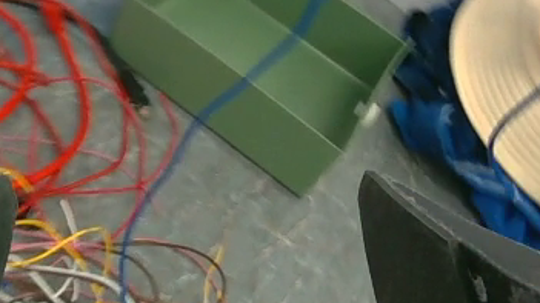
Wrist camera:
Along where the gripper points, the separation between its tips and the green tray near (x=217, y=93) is 20.6 cm.
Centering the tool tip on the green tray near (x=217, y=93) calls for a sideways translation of 1.9 cm right.
